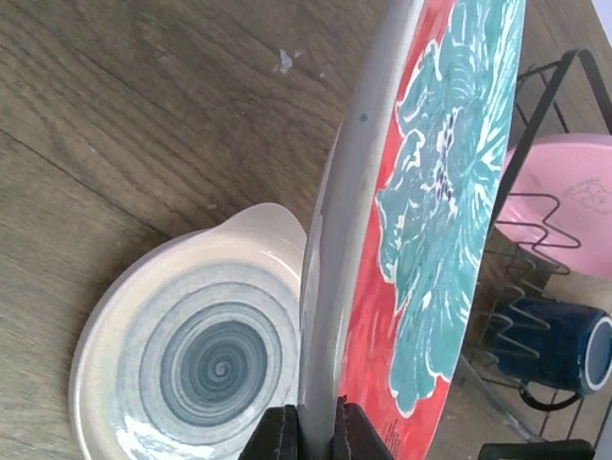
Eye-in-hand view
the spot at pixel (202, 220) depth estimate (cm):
31
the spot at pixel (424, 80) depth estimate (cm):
14
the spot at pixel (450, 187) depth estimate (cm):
19
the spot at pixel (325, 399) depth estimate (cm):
8
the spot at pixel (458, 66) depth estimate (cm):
16
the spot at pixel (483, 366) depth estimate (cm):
51
